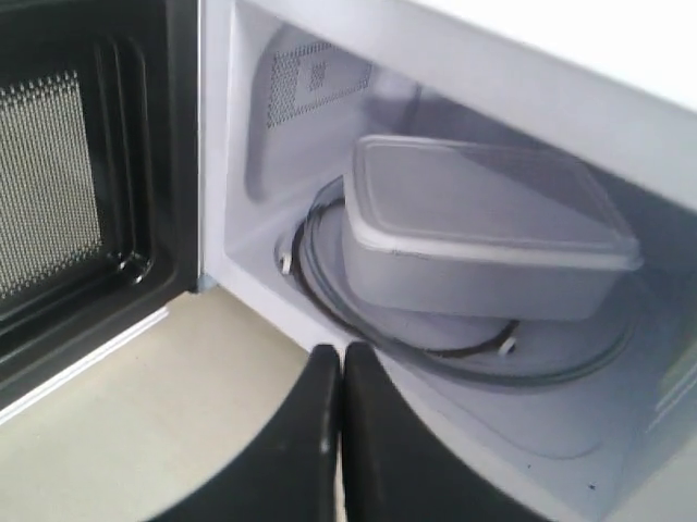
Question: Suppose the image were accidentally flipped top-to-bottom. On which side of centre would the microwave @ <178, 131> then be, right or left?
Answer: left

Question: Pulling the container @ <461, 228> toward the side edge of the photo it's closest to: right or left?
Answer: right

